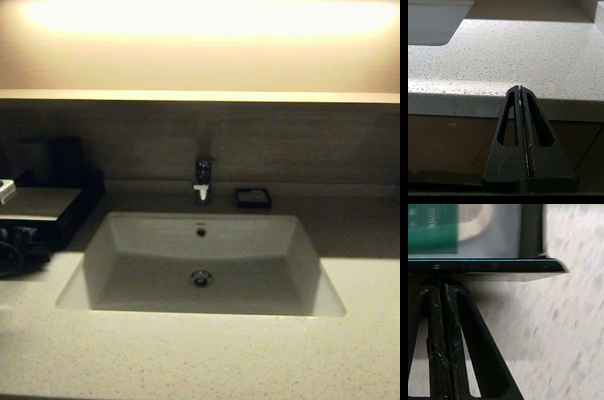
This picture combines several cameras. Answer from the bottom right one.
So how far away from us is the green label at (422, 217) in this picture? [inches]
5.8 inches
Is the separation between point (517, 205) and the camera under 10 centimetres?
no
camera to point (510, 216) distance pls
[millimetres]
158 millimetres
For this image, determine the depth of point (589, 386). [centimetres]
18.1 centimetres
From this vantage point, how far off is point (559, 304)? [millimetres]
178 millimetres
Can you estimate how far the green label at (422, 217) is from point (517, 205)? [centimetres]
4.2 centimetres
